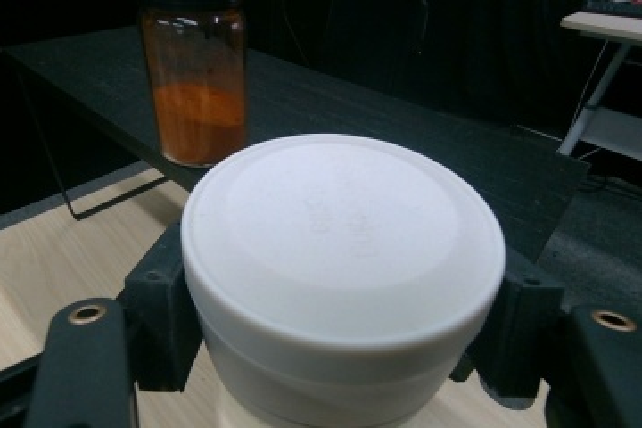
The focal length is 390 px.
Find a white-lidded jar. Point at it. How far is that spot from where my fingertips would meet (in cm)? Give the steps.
Where the fingertips would meet: pixel (317, 236), depth ~ 11.2 cm
White-lidded jar: pixel (343, 268), depth ~ 6.5 cm
Ahead = object depth - fingertip depth = 6.5 - 11.2 = -4.7 cm
Right of the fingertips ~ 0.1 cm
Down from the fingertips ~ 0.3 cm
Distance = sqrt(ahead**2 + right**2 + down**2) = sqrt((-4.7)**2 + 0.1**2 + 0.3**2) = 4.7 cm
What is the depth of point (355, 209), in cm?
7.6
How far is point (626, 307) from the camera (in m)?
1.296
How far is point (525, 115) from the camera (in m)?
2.107
